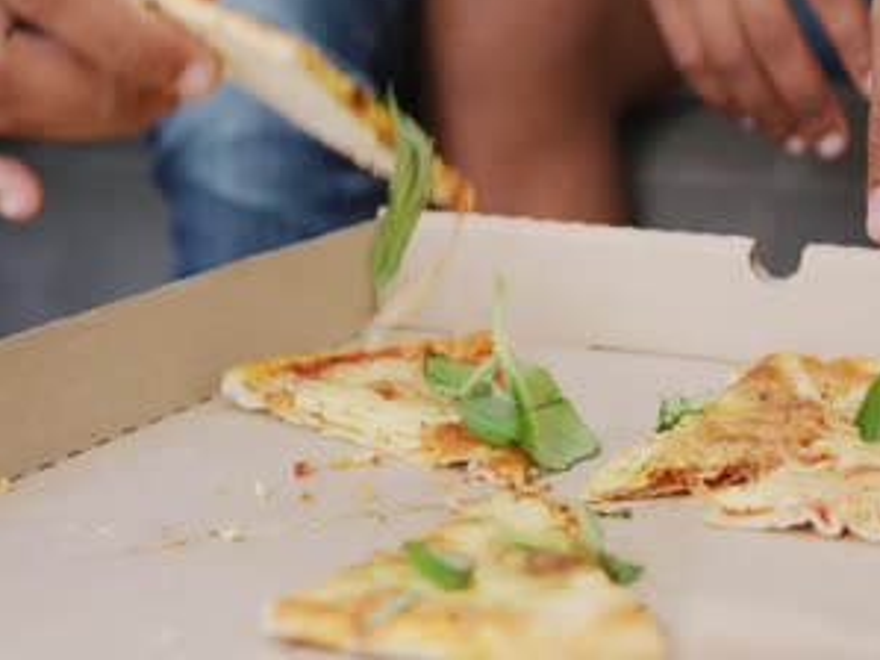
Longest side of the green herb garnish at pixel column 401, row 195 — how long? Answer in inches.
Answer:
2.4 inches
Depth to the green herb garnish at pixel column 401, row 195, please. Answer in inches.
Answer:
41.8 inches
